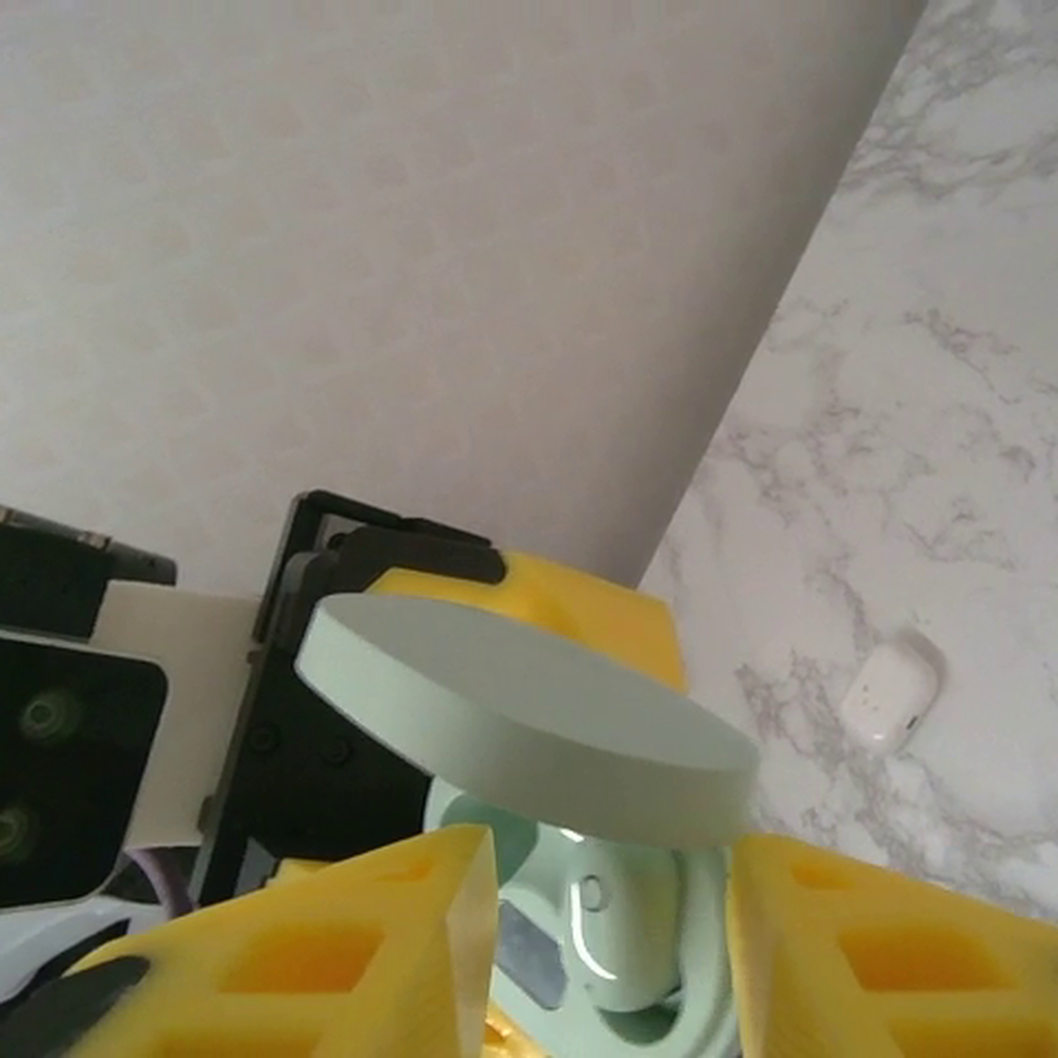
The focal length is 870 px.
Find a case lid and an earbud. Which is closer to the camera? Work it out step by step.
Case lid: pixel (552, 732), depth ≈ 7.5 cm
Earbud: pixel (624, 887), depth ≈ 9.8 cm
Compare the depths: 7.5 < 9.8
Closer to the camera: case lid
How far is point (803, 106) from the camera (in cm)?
70.3
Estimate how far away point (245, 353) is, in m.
0.607
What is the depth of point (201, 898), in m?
0.162
